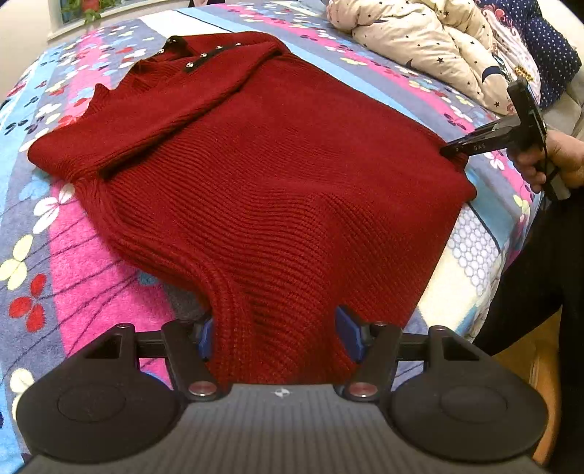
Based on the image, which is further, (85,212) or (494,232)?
(494,232)

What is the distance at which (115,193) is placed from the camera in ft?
0.82

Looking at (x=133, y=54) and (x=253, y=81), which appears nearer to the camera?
(x=253, y=81)

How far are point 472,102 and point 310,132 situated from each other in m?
0.77

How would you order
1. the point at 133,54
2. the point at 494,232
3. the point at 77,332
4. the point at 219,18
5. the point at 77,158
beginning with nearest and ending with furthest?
the point at 77,332
the point at 77,158
the point at 494,232
the point at 133,54
the point at 219,18

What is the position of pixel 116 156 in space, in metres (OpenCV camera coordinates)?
(-0.193, -0.101, 0.259)

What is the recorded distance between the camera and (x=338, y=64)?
58.5 cm

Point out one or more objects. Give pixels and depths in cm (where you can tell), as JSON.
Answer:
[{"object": "dark red knit sweater", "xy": [277, 175], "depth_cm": 28.4}, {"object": "navy dotted pillow", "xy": [540, 47]}, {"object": "flowered bedspread", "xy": [73, 255], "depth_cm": 21.7}]

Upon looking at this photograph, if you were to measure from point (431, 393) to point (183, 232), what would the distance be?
0.742 ft

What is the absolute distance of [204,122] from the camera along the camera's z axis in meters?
0.33

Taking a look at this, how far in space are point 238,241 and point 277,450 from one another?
0.19m

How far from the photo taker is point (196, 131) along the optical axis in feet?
1.05

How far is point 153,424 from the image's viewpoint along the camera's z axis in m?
0.04

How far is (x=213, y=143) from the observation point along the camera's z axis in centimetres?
31.0

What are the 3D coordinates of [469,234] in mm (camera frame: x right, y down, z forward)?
(254, -13, 309)

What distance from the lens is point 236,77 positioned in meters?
0.39

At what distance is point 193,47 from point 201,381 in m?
0.66

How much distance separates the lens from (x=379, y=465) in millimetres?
36
